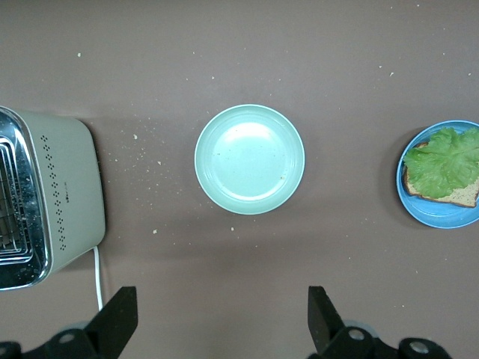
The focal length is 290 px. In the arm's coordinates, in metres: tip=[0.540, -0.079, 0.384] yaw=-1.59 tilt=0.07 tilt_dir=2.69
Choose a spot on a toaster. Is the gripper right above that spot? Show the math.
Toaster: at (52, 212)
Going straight down, the gripper lands at: (242, 185)
Gap right in the image ≈ -0.255 m
Gap up in the image ≈ -0.010 m
Image right, in the arm's axes = (cos(yaw), sin(yaw)) = (cos(-1.59), sin(-1.59)) = (-0.019, -1.000)
Image up, in the arm's axes = (-sin(yaw), cos(yaw)) = (1.000, -0.019)
Move = gap right · image right + gap up · image up = -0.255 · (-0.019, -1.000) + (-0.010) · (1.000, -0.019) = (-0.005, 0.255) m
New position = tip + move = (0.540, -0.079) + (-0.005, 0.255) = (0.535, 0.176) m
Length of the move = √((-0.005)² + 0.255²) = 0.255 m
Lined up (within 0.02 m)? 0.255 ≥ 0.02, so no
